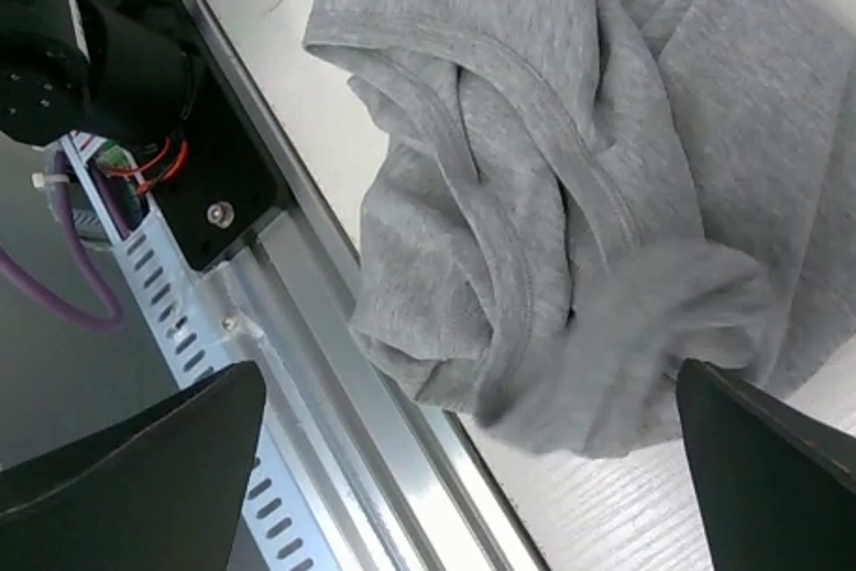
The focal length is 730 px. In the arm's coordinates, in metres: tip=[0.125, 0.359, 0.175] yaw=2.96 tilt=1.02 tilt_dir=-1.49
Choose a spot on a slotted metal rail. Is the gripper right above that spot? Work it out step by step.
Slotted metal rail: at (381, 495)
Where the gripper would land: (603, 373)
Gap right in the picture ≈ -0.118 m
Gap up in the picture ≈ -0.057 m
Picture right, in the arm's axes = (cos(yaw), sin(yaw)) = (cos(2.96), sin(2.96)) = (-0.984, 0.181)
Picture up, in the arm's axes = (-sin(yaw), cos(yaw)) = (-0.181, -0.984)
Move = gap right · picture right + gap up · picture up = -0.118 · (-0.984, 0.181) + (-0.057) · (-0.181, -0.984) = (0.126, 0.035) m
Goal = tip + move = (0.125, 0.359) + (0.126, 0.035) = (0.251, 0.394) m
Length of the move = √(0.126² + 0.035²) = 0.131 m
Lined up (within 0.02 m)? 0.131 ≥ 0.02, so no
